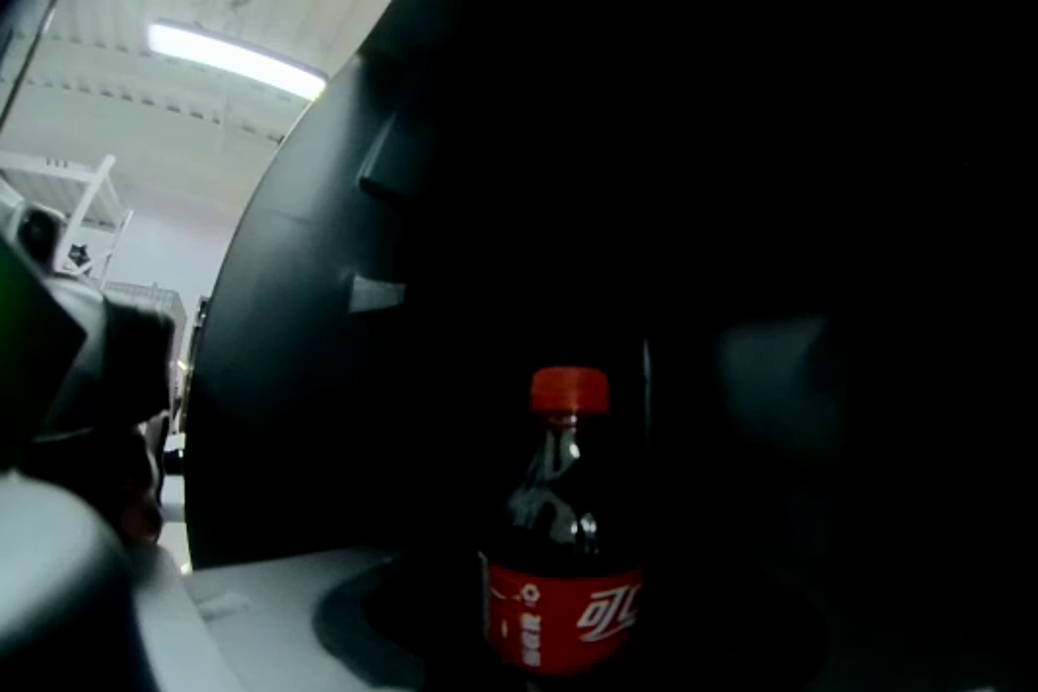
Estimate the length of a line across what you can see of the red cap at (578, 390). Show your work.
True span ≈ 2.7 cm
Edge pixels: (531, 390), (609, 390)
Span in the image = 609 − 531 = 78 px
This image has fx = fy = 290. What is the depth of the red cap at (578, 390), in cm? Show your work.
Distance = focal length × true span ÷ span in the image = 290 × 2.7 ÷ 78 = 10.0 cm
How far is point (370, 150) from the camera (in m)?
0.100
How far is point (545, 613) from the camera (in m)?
0.069
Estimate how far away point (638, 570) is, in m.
0.077
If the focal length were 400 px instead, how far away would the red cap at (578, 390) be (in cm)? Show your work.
Distance = focal length × true span ÷ span in the image = 400 × 2.7 ÷ 78 = 13.8 cm
